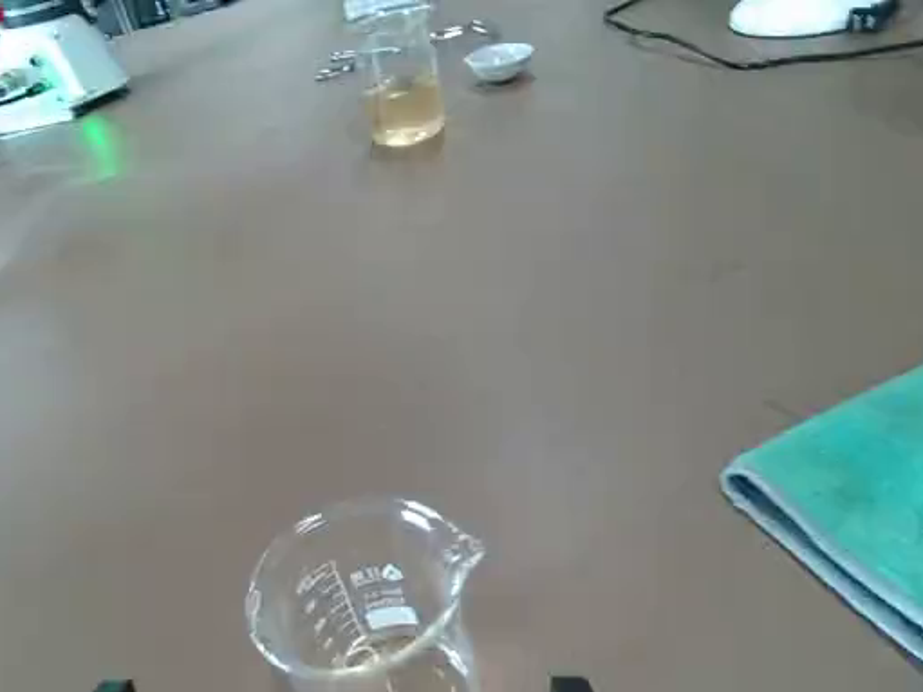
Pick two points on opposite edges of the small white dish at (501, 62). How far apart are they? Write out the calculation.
Actual size ≈ 6.6 cm
Edges: (465, 63), (528, 63)
Apparent size = 528 - 465 = 63 px
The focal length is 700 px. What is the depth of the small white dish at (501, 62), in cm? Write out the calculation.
Distance = focal length * actual size / apparent size = 700 * 6.6 / 63 = 73.3 cm
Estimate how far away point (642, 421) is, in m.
0.312
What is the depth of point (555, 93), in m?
0.666
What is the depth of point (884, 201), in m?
0.406
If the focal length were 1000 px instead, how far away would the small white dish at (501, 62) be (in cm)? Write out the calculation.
Distance = focal length * actual size / apparent size = 1000 * 6.6 / 63 = 104.8 cm
